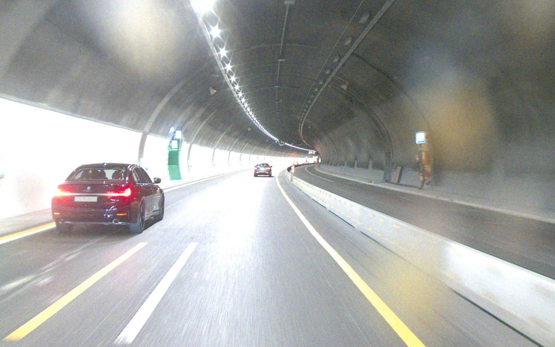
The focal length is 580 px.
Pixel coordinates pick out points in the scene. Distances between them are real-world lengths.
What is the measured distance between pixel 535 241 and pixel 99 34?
13676 millimetres

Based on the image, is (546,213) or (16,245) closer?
(16,245)

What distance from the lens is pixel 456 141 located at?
1159 inches

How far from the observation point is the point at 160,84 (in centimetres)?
2988

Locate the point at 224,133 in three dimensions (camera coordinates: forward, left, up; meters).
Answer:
(73.34, 6.73, 4.86)

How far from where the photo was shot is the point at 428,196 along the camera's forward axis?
27566mm

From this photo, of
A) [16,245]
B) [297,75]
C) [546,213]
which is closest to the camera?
[16,245]

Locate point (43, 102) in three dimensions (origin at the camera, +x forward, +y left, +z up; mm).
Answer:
(17542, 7136, 2075)

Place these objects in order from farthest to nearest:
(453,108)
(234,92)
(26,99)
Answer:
(234,92), (453,108), (26,99)

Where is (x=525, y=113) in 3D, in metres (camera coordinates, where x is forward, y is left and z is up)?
(21.33, -9.00, 2.08)

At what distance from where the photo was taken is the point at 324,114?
65569 millimetres

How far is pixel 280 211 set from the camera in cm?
1825

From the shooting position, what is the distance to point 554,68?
18180 millimetres

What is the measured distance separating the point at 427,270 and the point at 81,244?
243 inches

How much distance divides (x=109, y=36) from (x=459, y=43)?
1295 cm

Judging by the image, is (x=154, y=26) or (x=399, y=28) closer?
(x=154, y=26)

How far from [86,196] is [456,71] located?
61.3 feet

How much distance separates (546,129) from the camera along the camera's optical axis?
20.3 metres

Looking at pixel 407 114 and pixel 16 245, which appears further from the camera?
pixel 407 114

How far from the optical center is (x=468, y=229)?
14.0 metres

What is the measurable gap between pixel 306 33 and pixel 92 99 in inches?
525

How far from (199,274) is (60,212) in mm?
3921

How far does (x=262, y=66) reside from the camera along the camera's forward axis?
135ft
